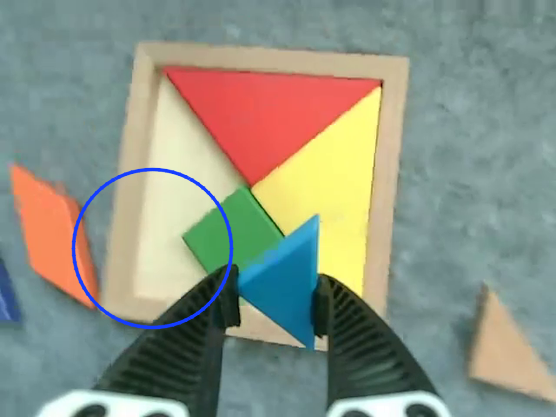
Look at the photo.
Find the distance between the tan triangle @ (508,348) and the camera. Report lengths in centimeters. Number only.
14.1

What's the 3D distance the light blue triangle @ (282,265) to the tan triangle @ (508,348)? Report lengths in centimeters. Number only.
9.1

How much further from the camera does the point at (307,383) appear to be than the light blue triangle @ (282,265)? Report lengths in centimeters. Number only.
4.7

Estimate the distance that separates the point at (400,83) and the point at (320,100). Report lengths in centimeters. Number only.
3.3

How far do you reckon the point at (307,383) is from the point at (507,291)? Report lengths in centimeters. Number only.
8.6

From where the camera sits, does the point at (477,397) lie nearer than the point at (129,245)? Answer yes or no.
Yes

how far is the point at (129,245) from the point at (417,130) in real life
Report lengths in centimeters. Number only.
13.2

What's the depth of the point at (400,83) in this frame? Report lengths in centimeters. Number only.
15.8

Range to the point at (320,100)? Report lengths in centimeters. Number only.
16.1

